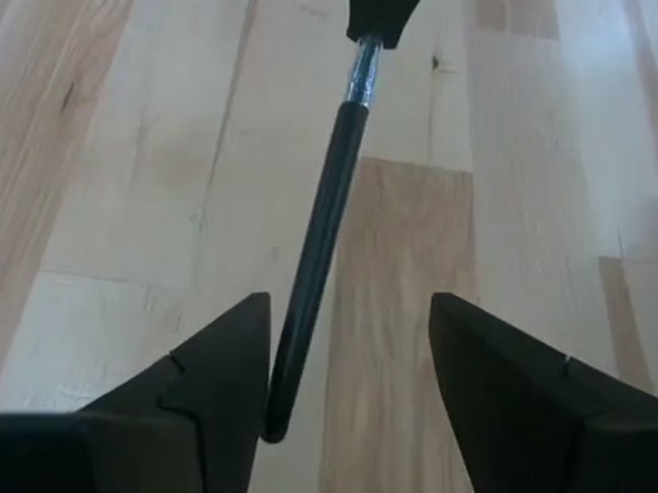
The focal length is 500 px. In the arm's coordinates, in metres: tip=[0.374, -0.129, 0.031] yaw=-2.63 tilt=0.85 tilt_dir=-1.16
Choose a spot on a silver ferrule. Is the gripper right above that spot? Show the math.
Silver ferrule: at (368, 48)
Spot straight below the gripper: (335, 352)
Gap right in the picture ≈ 0.003 m
Gap up in the picture ≈ 0.071 m
Picture right, in the arm's axes = (cos(yaw), sin(yaw)) = (cos(-2.63), sin(-2.63)) = (-0.872, -0.490)
Picture up, in the arm's axes = (-sin(yaw), cos(yaw)) = (0.490, -0.872)
Move = gap right × picture right + gap up × picture up = 0.003 × (-0.872, -0.490) + 0.071 × (0.490, -0.872) = (0.032, -0.063) m
Goal = tip + move = (0.374, -0.129) + (0.032, -0.063) = (0.406, -0.192) m
Distance to move = √(0.032² + (-0.063)²) = 0.071 m
Lined up (within 0.02 m)? 0.071 ≥ 0.02, so no
